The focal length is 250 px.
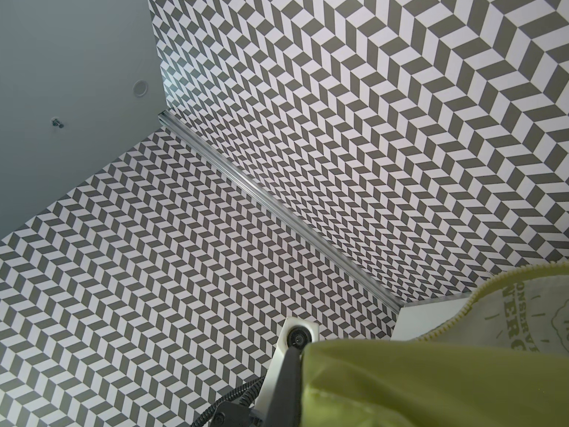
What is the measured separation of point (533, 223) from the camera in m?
0.42

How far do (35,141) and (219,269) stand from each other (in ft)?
1.66

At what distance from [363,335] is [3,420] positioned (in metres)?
0.87

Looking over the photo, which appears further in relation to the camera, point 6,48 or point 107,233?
point 107,233

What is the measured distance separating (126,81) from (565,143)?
88.8 cm

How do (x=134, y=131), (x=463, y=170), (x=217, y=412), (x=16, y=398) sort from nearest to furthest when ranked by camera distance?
(x=217, y=412) < (x=463, y=170) < (x=16, y=398) < (x=134, y=131)

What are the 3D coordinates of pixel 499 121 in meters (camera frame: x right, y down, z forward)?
(0.314, -0.127, 0.357)

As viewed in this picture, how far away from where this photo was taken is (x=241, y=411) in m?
0.06

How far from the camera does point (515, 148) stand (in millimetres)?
368

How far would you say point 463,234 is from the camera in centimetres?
52.2

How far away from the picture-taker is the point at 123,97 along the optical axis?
0.68 meters

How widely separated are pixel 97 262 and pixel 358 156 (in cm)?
71.4

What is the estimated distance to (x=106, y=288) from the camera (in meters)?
0.64

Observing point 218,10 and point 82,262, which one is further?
point 82,262

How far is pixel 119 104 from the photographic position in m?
0.68

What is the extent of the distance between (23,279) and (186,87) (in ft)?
2.00

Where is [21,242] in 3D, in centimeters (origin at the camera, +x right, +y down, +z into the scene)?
(-66.9, 6.9, 63.8)

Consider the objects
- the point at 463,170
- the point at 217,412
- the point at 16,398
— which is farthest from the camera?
the point at 16,398

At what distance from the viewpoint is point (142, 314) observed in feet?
2.10

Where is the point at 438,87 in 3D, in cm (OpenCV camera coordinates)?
(23.4, -17.8, 37.2)

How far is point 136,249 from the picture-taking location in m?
0.70

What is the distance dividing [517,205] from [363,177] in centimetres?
27.3

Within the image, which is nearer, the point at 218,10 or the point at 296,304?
the point at 218,10
